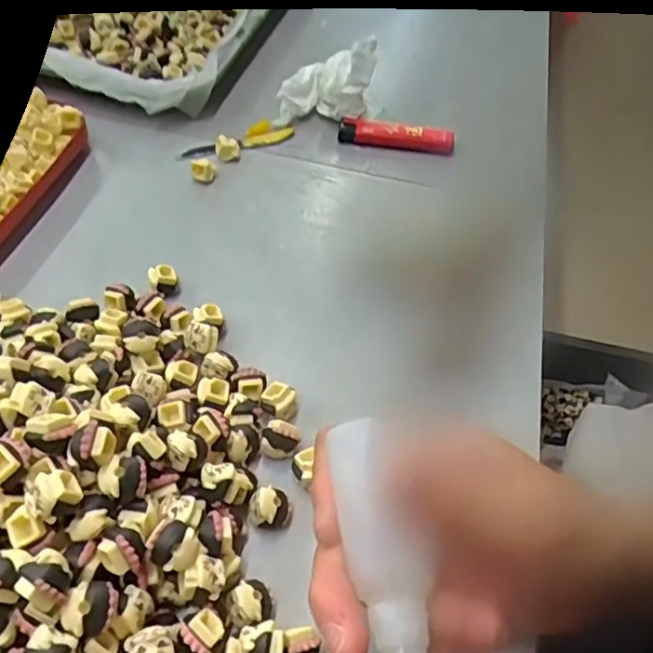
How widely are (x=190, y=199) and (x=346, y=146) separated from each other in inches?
4.67

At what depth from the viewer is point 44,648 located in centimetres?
18.3

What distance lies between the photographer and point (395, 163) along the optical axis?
1.372ft

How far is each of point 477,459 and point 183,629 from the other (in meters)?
0.114

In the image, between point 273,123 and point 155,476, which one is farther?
point 273,123

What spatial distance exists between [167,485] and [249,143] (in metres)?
0.263

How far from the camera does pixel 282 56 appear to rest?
1.618 ft

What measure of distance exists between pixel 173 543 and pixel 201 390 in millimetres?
81

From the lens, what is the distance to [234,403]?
274 mm

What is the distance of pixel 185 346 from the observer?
29.2 cm

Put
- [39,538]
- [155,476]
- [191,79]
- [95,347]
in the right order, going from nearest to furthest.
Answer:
[39,538] < [155,476] < [95,347] < [191,79]

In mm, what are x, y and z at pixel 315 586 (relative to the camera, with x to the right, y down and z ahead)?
(-3, 72, 171)

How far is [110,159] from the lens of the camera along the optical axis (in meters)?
0.406

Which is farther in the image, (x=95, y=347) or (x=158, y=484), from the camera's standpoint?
(x=95, y=347)

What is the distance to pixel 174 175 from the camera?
0.394 meters

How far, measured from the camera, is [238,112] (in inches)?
17.39

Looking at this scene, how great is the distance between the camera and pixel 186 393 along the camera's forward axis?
0.279m

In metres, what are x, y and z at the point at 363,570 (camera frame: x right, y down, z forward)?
(0.010, 0.069, 0.172)

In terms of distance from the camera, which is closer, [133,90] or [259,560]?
[259,560]

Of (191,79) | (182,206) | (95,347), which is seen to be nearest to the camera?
(95,347)

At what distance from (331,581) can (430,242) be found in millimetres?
270

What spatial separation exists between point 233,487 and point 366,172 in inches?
9.73

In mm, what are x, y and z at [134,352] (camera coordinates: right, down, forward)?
(-89, 12, 284)
